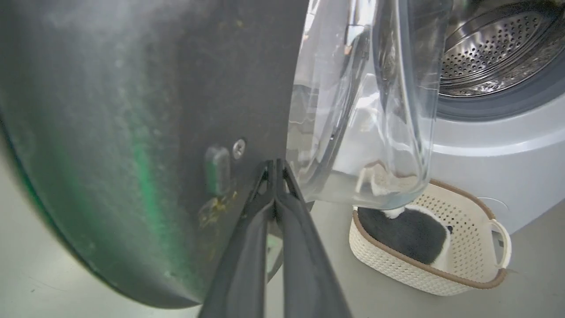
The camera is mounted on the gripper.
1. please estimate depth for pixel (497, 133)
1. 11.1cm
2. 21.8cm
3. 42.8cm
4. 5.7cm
3
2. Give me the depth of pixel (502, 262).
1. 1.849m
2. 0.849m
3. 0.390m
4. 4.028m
3
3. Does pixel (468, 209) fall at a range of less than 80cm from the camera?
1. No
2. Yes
2
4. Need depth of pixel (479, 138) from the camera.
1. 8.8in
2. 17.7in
2
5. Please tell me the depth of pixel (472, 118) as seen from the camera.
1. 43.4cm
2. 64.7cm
1
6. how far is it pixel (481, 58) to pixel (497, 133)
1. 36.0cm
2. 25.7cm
1
